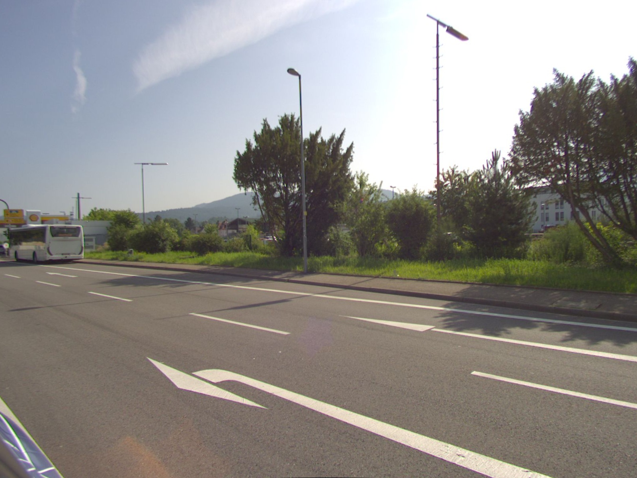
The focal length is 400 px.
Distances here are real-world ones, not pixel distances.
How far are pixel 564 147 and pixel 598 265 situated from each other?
3995mm

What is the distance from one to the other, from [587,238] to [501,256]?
9.57 feet

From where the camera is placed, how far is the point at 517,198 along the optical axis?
43.3 feet

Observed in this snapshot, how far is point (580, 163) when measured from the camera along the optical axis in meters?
11.1

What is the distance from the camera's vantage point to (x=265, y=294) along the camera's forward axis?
1161cm

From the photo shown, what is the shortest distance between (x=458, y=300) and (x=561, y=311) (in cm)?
226

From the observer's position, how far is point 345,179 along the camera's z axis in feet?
70.0

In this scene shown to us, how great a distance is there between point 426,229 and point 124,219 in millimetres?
48103

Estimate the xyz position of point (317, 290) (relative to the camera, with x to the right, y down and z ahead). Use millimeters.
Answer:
(-10, 1540, 12232)

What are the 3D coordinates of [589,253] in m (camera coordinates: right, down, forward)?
(9.35, 0.51, 13.47)

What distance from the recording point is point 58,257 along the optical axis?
101 ft

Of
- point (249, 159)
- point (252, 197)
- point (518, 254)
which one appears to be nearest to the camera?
point (518, 254)

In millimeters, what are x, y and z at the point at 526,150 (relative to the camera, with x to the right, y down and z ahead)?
(6521, -2681, 12250)

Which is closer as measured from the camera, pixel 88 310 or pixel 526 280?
pixel 88 310

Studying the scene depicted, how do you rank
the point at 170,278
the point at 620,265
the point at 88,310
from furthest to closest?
the point at 170,278, the point at 620,265, the point at 88,310

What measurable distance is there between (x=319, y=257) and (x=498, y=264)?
1019 centimetres

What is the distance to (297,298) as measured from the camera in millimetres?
10745

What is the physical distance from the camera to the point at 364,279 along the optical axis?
43.7ft

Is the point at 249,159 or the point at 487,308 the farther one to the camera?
the point at 249,159

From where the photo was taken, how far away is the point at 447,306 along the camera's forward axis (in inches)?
351

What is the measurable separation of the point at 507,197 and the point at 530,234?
172 cm

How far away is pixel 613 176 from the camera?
450 inches

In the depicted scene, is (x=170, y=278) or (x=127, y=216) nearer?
(x=170, y=278)
